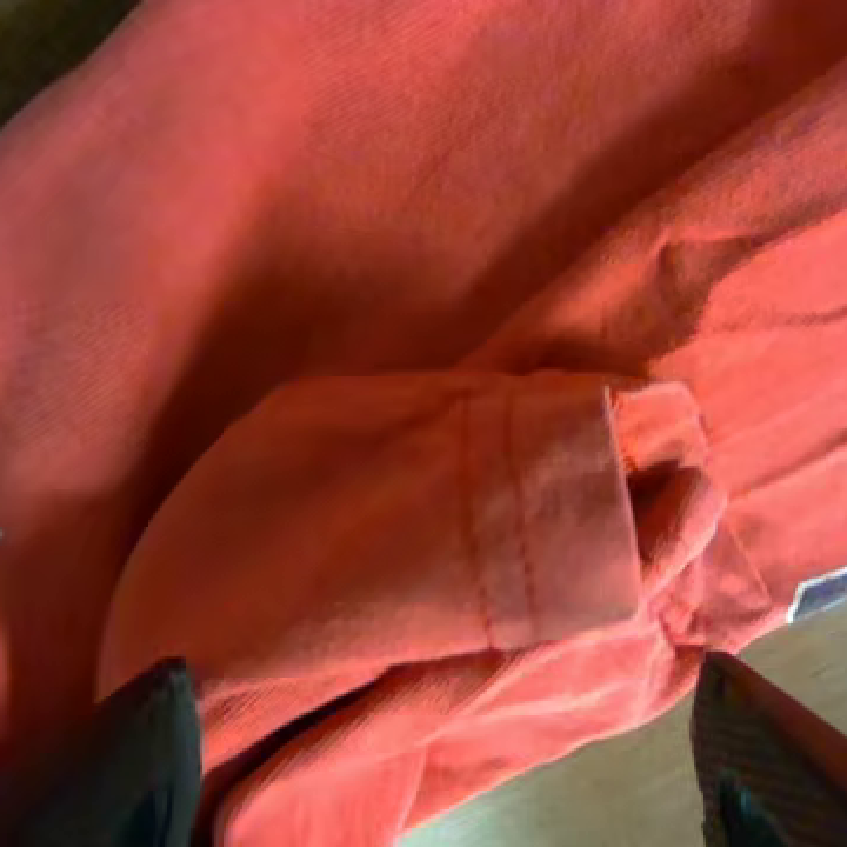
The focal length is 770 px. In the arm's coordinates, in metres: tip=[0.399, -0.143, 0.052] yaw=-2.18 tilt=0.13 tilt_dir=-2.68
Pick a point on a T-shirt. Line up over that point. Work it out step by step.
T-shirt: pixel (452, 342)
Where the gripper would land: (431, 600)
Offset right in the image: about 0.007 m
Offset up in the image: about 0.025 m
Image right, in the arm's axes = (cos(yaw), sin(yaw)) = (cos(-2.18), sin(-2.18)) = (-0.572, -0.820)
Image up, in the arm's axes = (-sin(yaw), cos(yaw)) = (0.820, -0.572)
Move = offset right * image right + offset up * image up = 0.007 * (-0.572, -0.820) + 0.025 * (0.820, -0.572) = (0.016, -0.020) m
Target = tip + move = (0.399, -0.143) + (0.016, -0.020) = (0.415, -0.163) m
Length of the move = sqrt(0.016^2 + (-0.020)^2) = 0.026 m
Lined up already (within 0.02 m)? 0.026 >= 0.02, so no
